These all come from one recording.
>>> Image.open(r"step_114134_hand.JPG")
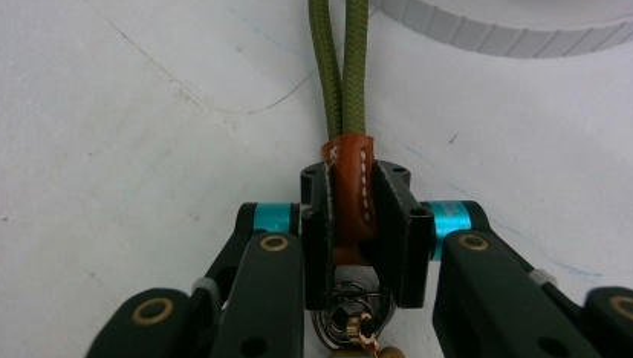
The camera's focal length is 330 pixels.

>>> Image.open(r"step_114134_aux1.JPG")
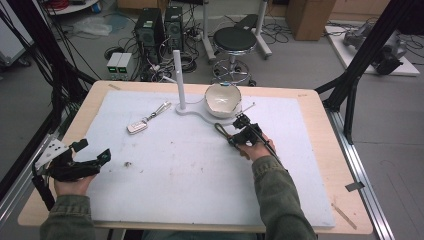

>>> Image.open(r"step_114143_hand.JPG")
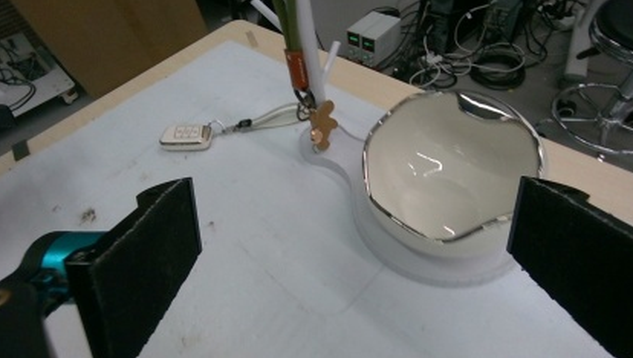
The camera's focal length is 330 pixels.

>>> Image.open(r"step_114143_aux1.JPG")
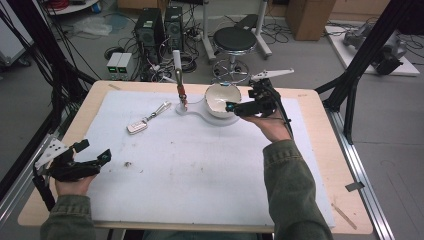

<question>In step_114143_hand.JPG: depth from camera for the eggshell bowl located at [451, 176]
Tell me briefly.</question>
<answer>31.3 cm.</answer>
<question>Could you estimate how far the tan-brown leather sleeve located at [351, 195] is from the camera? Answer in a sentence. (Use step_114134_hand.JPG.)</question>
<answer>It's about 8.8 cm away.</answer>
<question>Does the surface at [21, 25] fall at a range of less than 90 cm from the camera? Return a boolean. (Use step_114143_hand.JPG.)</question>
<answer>false</answer>
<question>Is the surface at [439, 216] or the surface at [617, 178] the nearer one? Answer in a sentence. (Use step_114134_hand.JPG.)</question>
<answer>The surface at [439, 216] sits closer.</answer>
